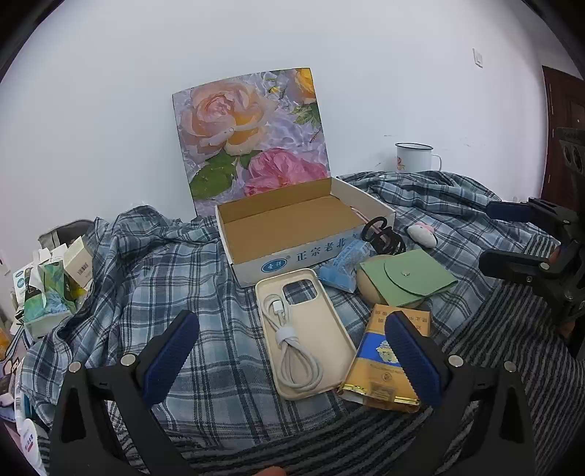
distance from camera to the spot at pixel (391, 179)? -> 42.3 cm
What is the direct line distance between the cream phone case at (322, 330) and the blue tissue pack at (342, 267)? -> 6.8 cm
From this vantage point, how far off is the blue tissue pack at (342, 267)? -> 22.8 cm
Report the depth value at the cream phone case at (322, 330). -> 19.8 cm
Is it the white plush toy at (422, 234) or the gold packet at (377, 370) that's farther from the camera? -> the white plush toy
